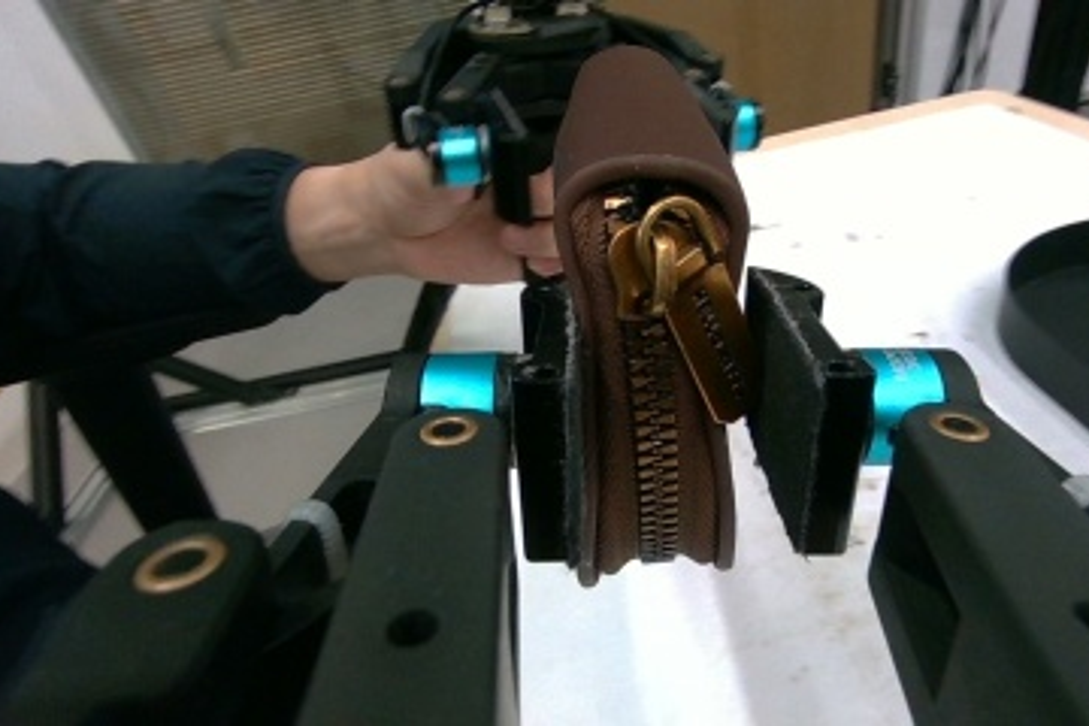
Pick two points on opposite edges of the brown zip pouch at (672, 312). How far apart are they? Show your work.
Real span ≈ 2.5 cm
Endpoints: (574, 315), (738, 310)
Apparent span = √((738 − 574)² + (315 − 310)²) = 164 px
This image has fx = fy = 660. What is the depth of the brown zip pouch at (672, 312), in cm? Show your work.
Distance = focal length × real span / apparent span = 660 × 2.5 / 164 = 10.1 cm
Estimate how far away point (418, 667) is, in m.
0.04
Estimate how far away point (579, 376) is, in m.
0.09
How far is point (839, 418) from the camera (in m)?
0.08
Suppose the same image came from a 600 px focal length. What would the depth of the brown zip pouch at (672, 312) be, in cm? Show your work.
Distance = focal length × real span / apparent span = 600 × 2.5 / 164 = 9.1 cm
